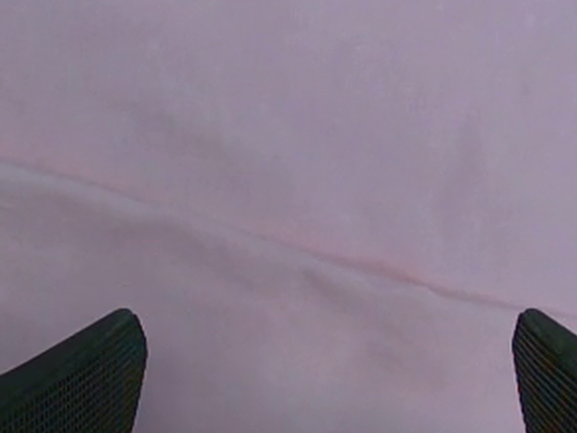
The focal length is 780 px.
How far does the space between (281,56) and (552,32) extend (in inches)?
3.87

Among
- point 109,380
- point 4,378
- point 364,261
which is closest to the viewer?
point 4,378

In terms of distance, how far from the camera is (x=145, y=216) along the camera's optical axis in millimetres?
210

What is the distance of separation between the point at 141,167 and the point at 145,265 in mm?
27

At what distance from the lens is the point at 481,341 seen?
0.233 meters

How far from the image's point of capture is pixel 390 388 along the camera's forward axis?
0.222m

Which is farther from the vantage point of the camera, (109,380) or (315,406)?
(315,406)

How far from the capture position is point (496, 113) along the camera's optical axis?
247mm

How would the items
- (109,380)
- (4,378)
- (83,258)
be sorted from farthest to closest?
(83,258) > (109,380) > (4,378)

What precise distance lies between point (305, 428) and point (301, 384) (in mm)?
12

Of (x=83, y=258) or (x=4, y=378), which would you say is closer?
(x=4, y=378)

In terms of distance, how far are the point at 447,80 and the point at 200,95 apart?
7.9cm

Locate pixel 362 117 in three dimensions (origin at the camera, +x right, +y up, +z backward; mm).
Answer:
(23, 30, -233)

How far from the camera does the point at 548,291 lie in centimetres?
24.3

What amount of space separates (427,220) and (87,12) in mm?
113

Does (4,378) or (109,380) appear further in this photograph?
(109,380)

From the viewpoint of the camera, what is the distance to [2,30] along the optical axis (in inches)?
8.12

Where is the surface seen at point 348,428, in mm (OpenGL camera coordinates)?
(17, -60, -217)

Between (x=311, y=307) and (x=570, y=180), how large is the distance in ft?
0.331

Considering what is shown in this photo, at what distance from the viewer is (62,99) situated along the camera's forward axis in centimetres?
20.8

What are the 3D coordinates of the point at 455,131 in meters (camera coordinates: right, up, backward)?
(0.053, 0.027, -0.242)

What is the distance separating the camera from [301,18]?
23.2cm

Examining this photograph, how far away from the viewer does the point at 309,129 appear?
0.227 m
